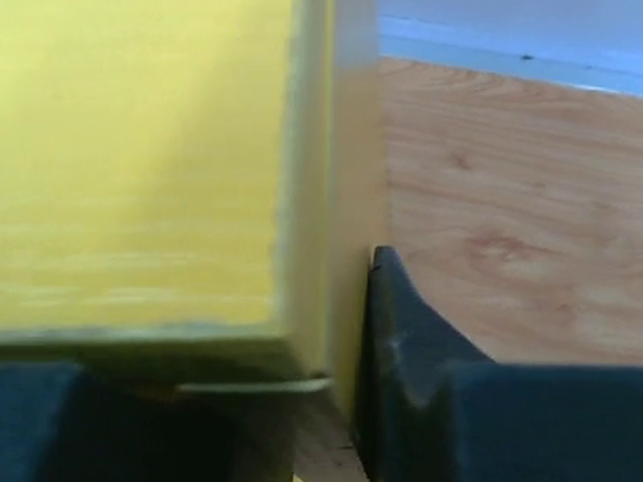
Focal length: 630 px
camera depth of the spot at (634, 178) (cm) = 42.0
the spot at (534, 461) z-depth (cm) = 3.1
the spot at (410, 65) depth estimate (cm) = 48.8
